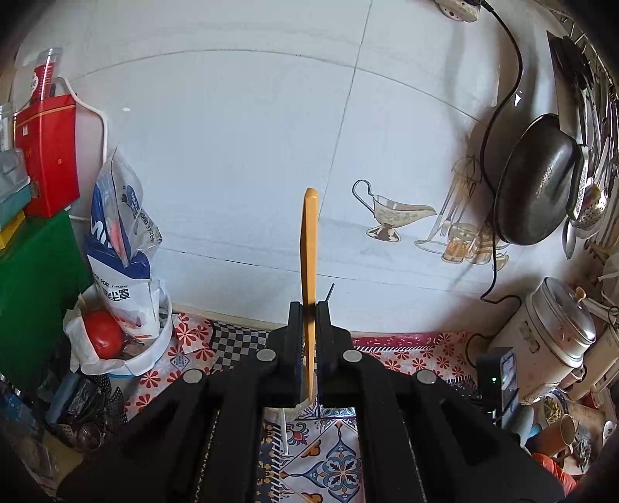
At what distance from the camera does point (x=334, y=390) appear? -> 6.8 centimetres
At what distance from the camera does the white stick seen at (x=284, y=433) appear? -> 28.0 centimetres
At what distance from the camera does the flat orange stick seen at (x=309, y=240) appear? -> 10.4 centimetres
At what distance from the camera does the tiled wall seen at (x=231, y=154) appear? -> 26.7 centimetres
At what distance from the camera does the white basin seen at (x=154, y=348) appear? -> 26.6 centimetres
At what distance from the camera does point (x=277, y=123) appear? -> 24.9 centimetres
